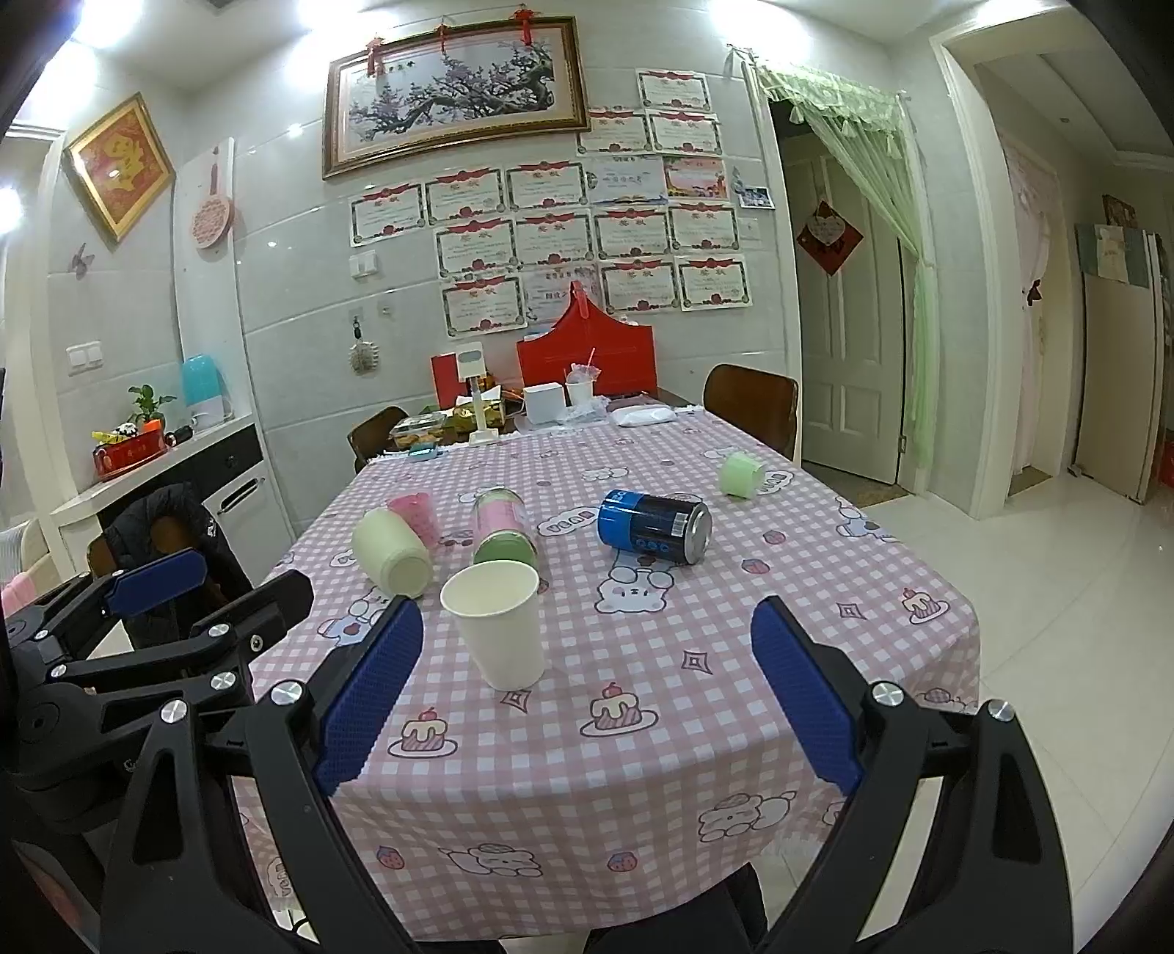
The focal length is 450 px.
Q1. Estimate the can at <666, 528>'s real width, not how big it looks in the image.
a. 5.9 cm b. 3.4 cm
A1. a

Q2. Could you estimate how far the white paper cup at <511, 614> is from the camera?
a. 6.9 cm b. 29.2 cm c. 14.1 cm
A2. b

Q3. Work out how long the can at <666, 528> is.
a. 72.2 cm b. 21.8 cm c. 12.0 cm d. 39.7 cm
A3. c

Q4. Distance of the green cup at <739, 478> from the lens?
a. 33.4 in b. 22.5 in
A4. b

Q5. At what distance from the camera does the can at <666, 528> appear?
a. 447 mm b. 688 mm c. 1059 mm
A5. a

